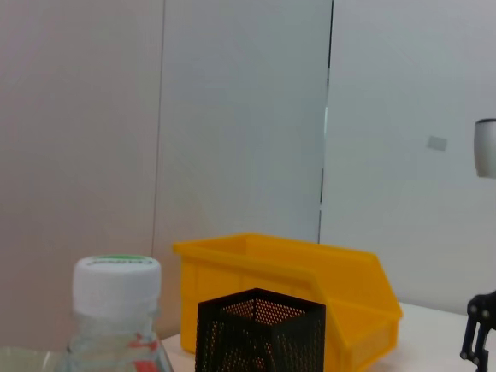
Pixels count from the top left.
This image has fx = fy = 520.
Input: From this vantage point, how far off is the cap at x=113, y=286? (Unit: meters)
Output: 0.190 meters
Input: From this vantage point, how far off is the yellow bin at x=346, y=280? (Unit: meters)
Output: 0.597 meters
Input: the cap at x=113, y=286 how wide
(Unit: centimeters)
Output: 3.2 centimeters
